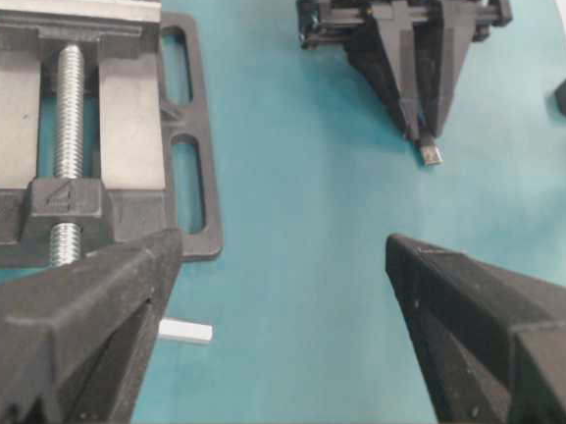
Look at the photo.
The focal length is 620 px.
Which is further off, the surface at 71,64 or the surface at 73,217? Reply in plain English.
The surface at 71,64, I'd say.
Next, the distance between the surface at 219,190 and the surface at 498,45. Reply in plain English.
Straight line: 299 millimetres.
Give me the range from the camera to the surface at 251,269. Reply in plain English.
I'd estimate 360 millimetres.
